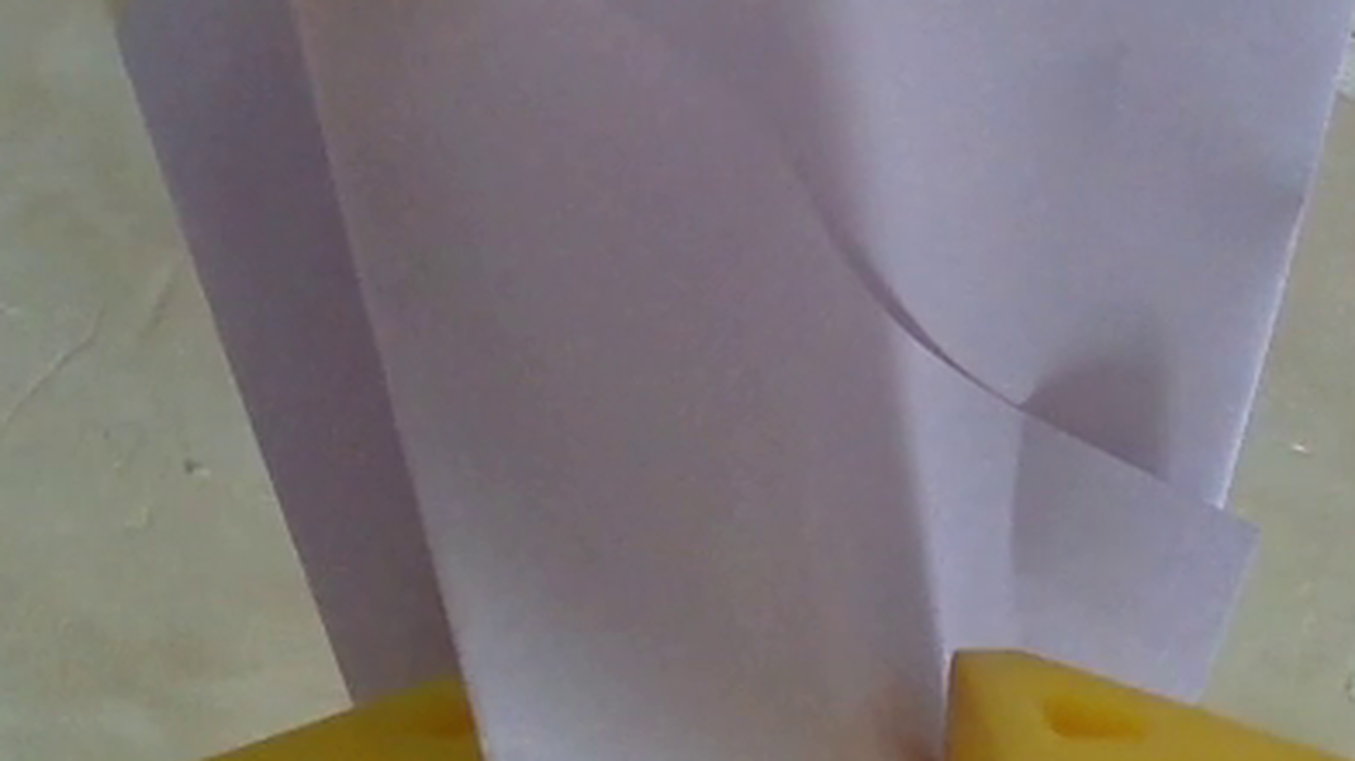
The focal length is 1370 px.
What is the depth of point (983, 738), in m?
0.080
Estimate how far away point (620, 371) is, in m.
0.083
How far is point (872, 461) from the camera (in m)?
0.101
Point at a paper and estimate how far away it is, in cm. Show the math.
Position in the image: (820, 174)
Opposite edges: (168, 19), (1282, 279)
Span in the image = sqrt((1282 - 168)**2 + (279 - 19)**2) = 1144 px
Physical span ~ 9.8 cm
Distance = focal length * physical span / span in the image = 1370 * 9.8 / 1144 = 11.7 cm
